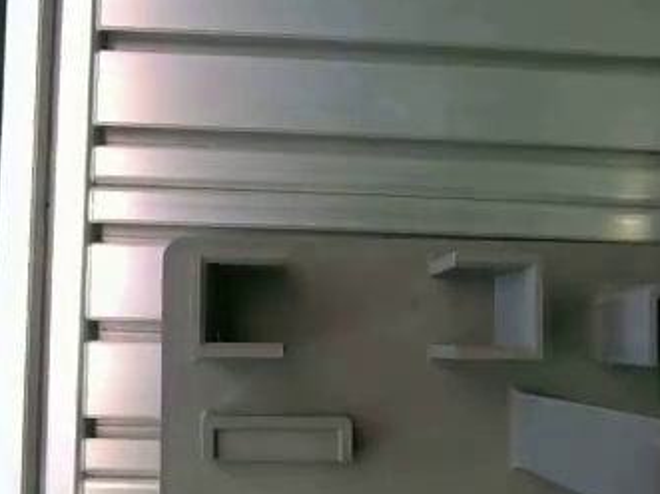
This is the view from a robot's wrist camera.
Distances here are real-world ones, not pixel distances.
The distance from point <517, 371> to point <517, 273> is 0.048 metres.
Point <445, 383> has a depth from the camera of 0.321 metres.
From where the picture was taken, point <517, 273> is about 0.300 metres away.
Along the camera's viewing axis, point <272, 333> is 0.315 metres out.
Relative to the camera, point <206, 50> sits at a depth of 0.335 metres.
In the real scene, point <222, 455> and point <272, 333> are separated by 0.052 metres, point to point.
